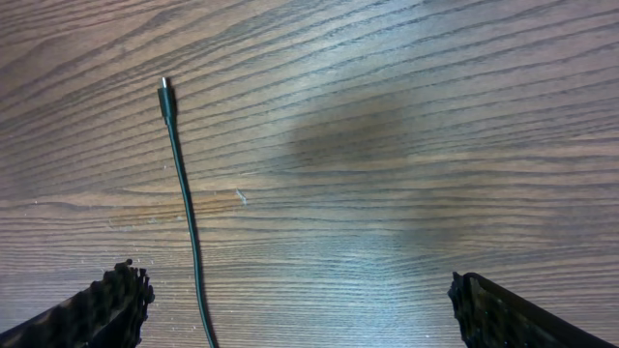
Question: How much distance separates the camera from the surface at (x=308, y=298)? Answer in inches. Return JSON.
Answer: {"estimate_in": 9.8}

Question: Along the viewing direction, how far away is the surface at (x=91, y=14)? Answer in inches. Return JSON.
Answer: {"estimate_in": 8.7}

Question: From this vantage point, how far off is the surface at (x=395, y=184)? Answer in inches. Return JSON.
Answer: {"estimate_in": 8.4}

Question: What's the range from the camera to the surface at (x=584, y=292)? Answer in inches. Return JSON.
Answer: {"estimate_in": 8.3}

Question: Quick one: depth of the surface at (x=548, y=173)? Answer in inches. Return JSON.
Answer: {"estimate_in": 7.7}

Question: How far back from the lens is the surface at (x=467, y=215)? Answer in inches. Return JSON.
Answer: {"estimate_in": 8.3}

